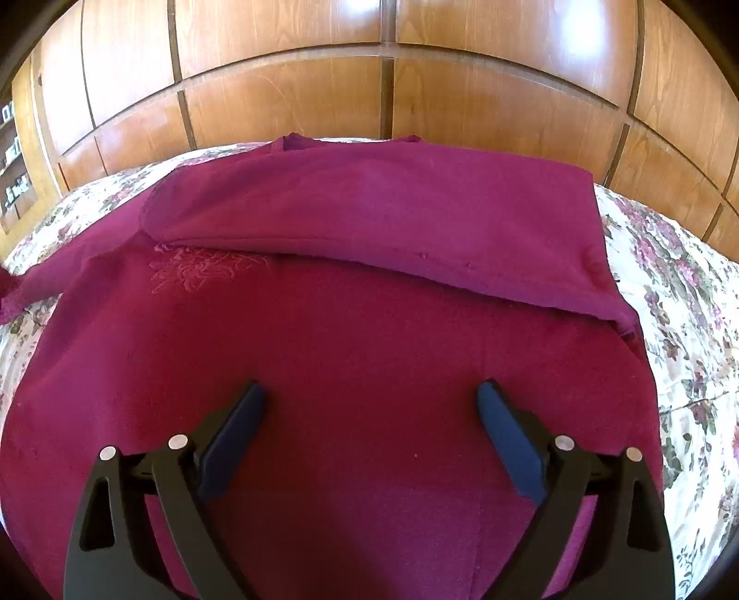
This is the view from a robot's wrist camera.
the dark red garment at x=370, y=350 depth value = 12 cm
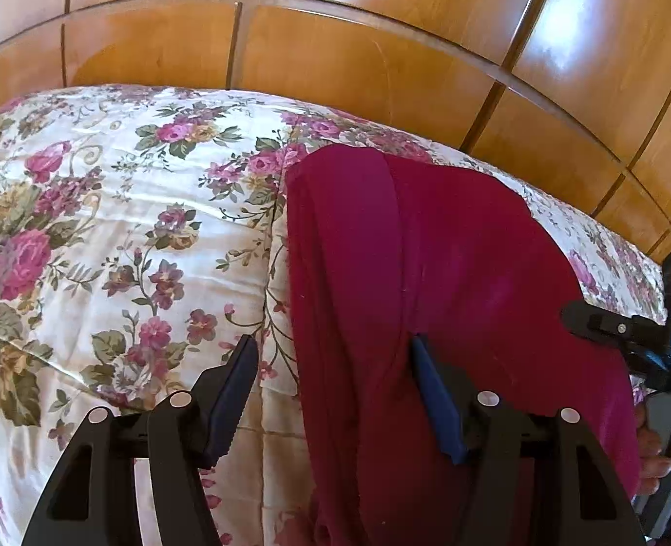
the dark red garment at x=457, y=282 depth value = 16 cm
